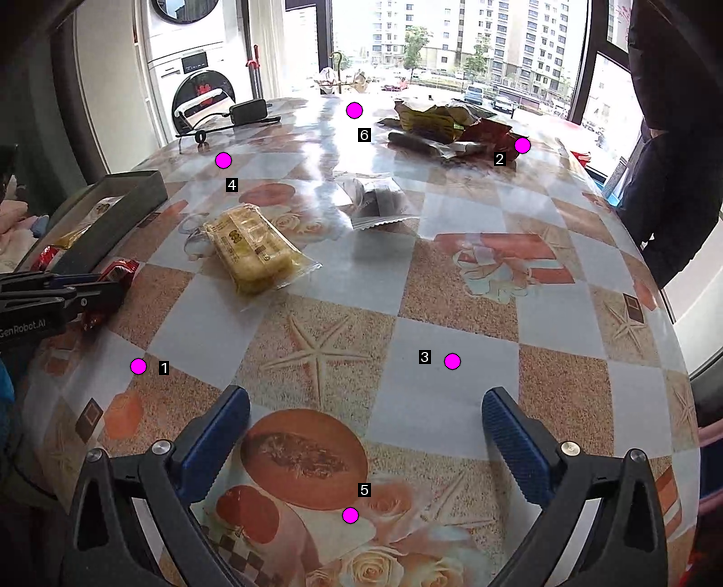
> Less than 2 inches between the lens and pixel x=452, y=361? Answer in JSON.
{"answer": false}
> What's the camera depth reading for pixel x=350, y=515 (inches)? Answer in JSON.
{"answer_in": 3.3}
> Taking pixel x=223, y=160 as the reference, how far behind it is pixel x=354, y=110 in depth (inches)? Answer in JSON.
{"answer_in": 4.5}
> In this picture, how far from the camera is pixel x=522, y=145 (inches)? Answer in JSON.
{"answer_in": 10.2}
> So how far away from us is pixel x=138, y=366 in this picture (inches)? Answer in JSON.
{"answer_in": 4.7}
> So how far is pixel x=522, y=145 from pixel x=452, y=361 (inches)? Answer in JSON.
{"answer_in": 11.9}
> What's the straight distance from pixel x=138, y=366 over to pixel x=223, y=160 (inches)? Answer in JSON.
{"answer_in": 11.0}
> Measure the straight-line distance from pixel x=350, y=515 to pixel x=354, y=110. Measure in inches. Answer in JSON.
{"answer_in": 20.7}
